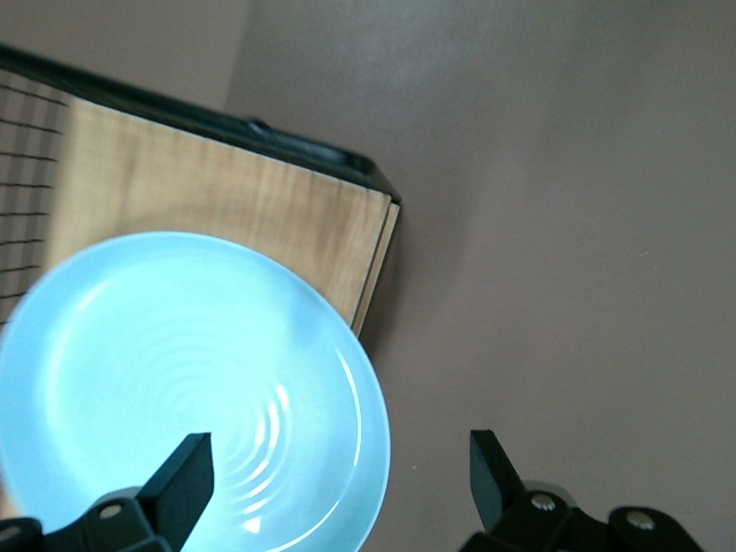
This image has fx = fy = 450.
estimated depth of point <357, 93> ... 13.2 in
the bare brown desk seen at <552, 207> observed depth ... 13.1 in
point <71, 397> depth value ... 8.1 in
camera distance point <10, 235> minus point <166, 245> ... 7.5 in
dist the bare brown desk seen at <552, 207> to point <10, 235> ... 17.5 in
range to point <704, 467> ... 13.9 in
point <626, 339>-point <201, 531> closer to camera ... point <201, 531>
